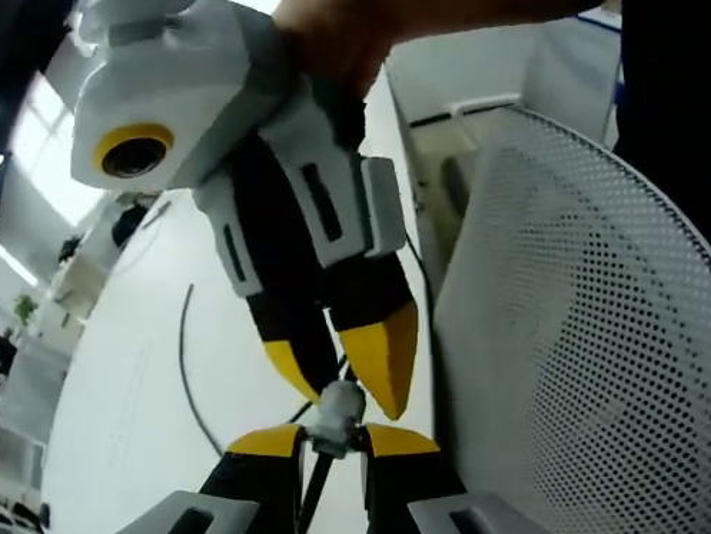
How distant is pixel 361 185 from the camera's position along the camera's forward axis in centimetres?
8.6

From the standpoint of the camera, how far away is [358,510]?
0.716ft

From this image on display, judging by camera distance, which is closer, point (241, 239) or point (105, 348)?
point (241, 239)

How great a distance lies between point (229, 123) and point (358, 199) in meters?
0.051

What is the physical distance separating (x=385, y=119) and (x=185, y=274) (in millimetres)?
614

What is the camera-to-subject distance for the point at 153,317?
57.4 cm

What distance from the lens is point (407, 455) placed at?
0.255 feet

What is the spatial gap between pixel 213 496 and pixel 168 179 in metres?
0.112

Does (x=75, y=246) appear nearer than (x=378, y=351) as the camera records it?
No

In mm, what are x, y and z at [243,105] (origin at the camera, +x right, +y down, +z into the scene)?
(-33, -51, 80)

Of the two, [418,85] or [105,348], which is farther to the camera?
[418,85]

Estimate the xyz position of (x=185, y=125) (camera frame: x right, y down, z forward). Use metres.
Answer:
(-0.051, -0.045, 0.075)

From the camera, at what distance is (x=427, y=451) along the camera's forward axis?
0.080 meters

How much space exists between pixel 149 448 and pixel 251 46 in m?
0.552

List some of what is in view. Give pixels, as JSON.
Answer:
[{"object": "cable gland", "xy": [338, 413]}, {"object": "white mesh chair", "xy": [584, 372]}]

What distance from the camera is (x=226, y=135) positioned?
0.092m

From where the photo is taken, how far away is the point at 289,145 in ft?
0.298

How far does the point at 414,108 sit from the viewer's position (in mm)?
1990
